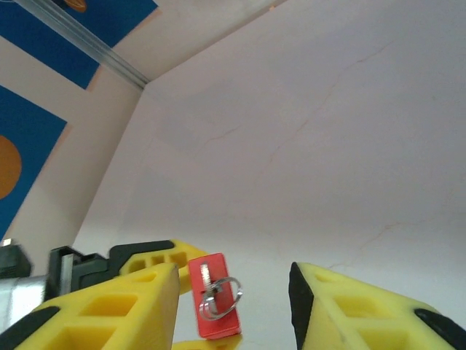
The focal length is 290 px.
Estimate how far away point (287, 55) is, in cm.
44.8
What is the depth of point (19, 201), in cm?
65.9
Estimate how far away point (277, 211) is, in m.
0.325
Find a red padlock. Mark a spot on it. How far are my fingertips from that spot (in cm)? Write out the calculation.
Where the fingertips would meet: pixel (235, 277), depth ≈ 9.4 cm
Red padlock: pixel (215, 302), depth ≈ 14.3 cm
Ahead = object depth - fingertip depth = 14.3 - 9.4 = 4.9 cm
Right of the fingertips ≈ -0.9 cm
Down from the fingertips ≈ 3.0 cm
Straight-line distance = √(ahead² + right² + down²) = √(4.9² + (-0.9)² + 3.0²) = 5.8 cm
